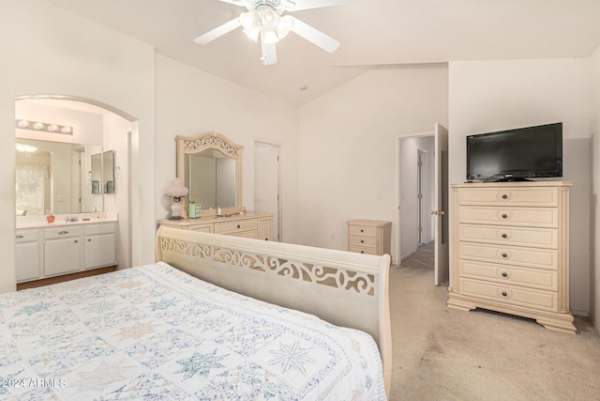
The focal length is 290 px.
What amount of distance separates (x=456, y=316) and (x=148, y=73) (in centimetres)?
397

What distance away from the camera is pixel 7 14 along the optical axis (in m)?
2.27

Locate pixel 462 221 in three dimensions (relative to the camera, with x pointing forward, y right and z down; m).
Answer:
(2.88, 1.60, 0.20)

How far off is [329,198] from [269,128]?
1.64 meters

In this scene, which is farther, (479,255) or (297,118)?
(297,118)

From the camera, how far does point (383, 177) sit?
4.80m

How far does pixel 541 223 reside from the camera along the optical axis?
2492mm

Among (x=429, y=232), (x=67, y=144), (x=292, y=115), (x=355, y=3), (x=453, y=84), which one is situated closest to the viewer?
(x=355, y=3)

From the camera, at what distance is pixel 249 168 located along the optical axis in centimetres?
460

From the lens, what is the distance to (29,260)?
3.52 metres

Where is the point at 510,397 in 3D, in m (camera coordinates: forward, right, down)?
(1.65, 1.19, 1.11)

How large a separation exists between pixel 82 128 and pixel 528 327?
238 inches

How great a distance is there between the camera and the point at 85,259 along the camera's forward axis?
402 centimetres

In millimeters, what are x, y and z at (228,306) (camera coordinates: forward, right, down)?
(1365, -334, 494)

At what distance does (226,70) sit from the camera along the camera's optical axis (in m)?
3.95

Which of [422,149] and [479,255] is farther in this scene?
[422,149]

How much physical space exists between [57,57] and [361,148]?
403 cm

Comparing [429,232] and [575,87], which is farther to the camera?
[429,232]

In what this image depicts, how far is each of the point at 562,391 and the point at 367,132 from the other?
398cm

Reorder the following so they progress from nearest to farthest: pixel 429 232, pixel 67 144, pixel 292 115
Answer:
1. pixel 67 144
2. pixel 292 115
3. pixel 429 232

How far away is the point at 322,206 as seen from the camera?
5.43 m

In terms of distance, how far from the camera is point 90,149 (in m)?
4.53

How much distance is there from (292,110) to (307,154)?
879 millimetres
